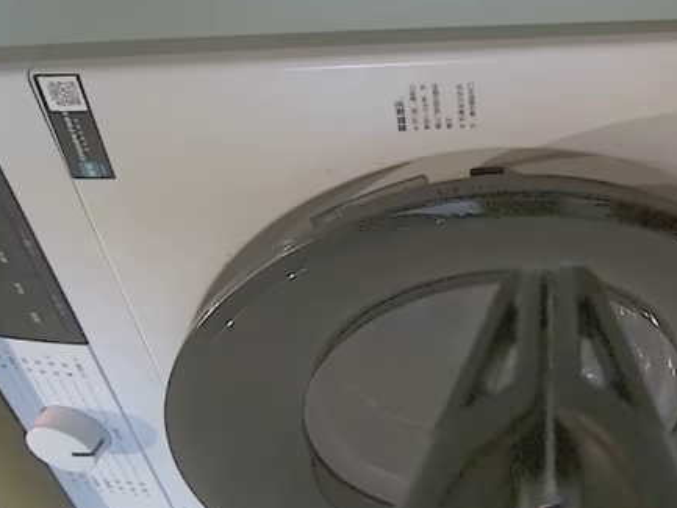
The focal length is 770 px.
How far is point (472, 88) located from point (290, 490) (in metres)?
0.38

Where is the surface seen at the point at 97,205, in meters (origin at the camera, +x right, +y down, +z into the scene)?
(-0.134, -0.029, 0.493)

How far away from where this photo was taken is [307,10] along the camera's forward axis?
407 millimetres

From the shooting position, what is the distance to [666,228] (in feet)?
1.37

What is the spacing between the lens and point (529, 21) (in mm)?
395

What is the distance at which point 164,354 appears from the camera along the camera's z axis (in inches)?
22.66

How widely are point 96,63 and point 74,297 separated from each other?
0.558 feet

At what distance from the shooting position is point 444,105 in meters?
0.43

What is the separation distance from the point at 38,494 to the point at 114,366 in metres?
0.17

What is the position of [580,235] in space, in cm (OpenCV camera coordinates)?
(13.9, -0.9, 43.2)

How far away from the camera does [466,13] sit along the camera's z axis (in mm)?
396

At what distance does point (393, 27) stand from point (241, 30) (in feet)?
0.26

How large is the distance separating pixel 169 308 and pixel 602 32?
0.33 meters

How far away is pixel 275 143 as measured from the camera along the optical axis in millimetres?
460

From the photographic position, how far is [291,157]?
1.532 ft

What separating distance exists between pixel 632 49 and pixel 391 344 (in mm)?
277

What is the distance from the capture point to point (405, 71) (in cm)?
42.0

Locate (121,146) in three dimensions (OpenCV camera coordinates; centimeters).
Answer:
(-11.6, -6.0, 46.6)
